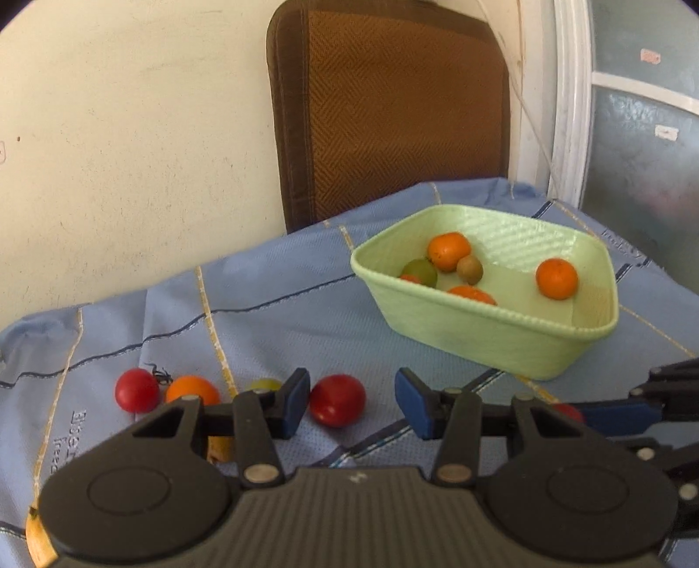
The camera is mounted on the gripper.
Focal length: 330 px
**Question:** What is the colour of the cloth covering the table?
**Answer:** The cloth is blue.

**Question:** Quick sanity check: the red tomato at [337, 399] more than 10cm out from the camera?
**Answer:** yes

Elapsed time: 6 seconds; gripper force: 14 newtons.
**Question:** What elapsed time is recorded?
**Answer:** The recorded elapsed time is 6 seconds.

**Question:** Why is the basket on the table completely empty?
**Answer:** It is not empty; it holds several items.

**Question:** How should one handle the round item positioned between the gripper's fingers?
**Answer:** Grasp it gently to avoid bruising.

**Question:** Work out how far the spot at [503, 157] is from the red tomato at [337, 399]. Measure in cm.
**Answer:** 50.3cm

